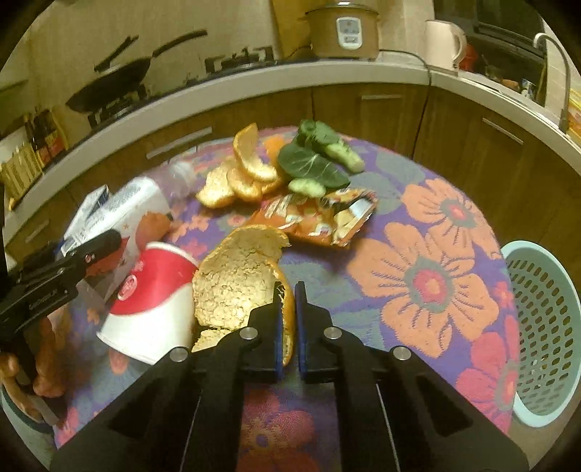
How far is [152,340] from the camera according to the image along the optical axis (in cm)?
9.1

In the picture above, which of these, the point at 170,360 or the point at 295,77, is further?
the point at 295,77

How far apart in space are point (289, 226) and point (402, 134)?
628 mm

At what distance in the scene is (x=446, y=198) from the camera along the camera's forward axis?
7.45 inches

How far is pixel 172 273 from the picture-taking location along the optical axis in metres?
0.119

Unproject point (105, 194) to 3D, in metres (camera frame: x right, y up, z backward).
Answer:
(-0.302, 0.068, -0.268)

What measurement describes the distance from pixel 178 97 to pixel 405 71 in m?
0.561

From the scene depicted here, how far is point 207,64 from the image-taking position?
0.505m

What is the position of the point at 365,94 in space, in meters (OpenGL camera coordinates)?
(0.188, 0.356, -0.456)

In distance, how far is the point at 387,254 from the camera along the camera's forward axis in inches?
6.31

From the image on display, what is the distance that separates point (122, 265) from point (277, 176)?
0.573 feet

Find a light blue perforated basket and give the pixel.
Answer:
(545, 327)

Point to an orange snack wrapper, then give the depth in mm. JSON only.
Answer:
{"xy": [319, 214], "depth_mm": 171}

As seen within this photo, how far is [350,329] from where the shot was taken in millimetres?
128

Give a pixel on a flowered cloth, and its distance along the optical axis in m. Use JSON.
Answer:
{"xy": [436, 283], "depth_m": 0.136}

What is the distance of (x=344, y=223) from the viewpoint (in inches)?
5.59

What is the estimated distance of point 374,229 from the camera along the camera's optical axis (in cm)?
17.9

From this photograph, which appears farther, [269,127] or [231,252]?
[269,127]

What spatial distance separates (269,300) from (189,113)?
39.1cm

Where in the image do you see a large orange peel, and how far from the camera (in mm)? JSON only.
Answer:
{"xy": [236, 275], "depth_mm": 124}

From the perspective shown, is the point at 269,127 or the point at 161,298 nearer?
the point at 161,298
